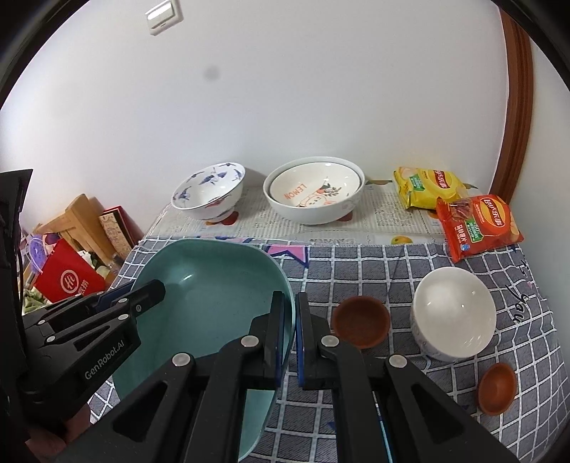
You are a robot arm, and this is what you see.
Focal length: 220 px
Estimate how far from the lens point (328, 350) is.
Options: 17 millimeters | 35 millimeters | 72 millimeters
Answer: 72 millimeters
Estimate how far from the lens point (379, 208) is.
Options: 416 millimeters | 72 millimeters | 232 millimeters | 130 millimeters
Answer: 416 millimeters
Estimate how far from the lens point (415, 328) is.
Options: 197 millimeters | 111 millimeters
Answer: 197 millimeters
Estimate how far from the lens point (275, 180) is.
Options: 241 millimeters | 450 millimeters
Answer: 450 millimeters
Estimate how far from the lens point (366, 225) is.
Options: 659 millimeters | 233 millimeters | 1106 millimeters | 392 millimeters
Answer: 392 millimeters
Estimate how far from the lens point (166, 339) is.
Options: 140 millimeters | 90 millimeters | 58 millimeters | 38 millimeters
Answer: 140 millimeters
